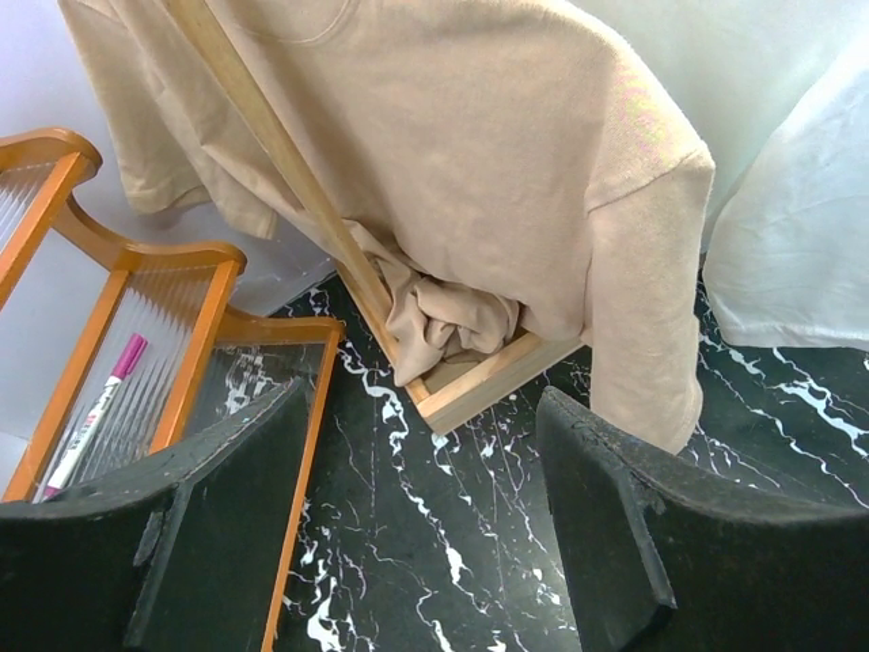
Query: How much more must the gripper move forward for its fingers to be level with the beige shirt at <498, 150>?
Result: 12.7 centimetres forward.
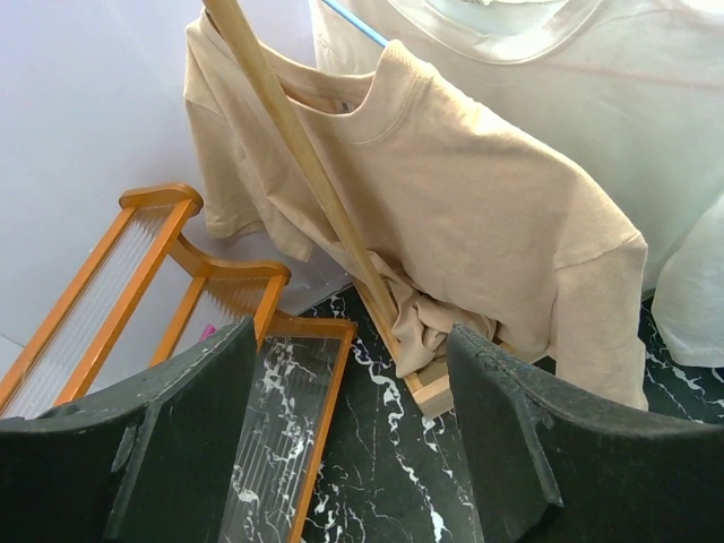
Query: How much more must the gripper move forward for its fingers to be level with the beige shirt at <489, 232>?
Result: 12.6 centimetres forward.
